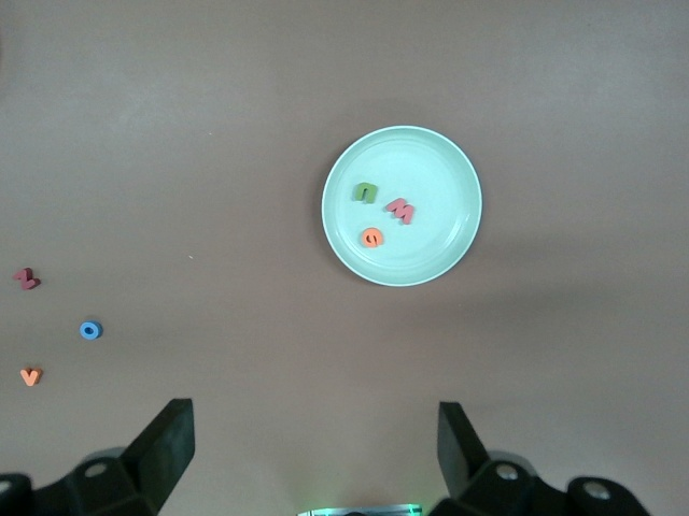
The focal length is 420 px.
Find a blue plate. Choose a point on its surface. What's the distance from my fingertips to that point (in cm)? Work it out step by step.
Where the fingertips would meet: pixel (319, 411), depth ~ 16.4 cm
Blue plate: pixel (410, 163), depth ~ 51.9 cm
Forward = object depth - fingertip depth = 51.9 - 16.4 = 35.5 cm
Right of the fingertips ~ 9.0 cm
Down from the fingertips ~ -17.9 cm
Total distance = sqrt(forward**2 + right**2 + down**2) = sqrt(35.5**2 + 9.0**2 + (-17.9)**2) = 40.8 cm
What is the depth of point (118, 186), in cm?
52.2
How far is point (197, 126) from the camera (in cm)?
50.7
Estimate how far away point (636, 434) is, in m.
0.63
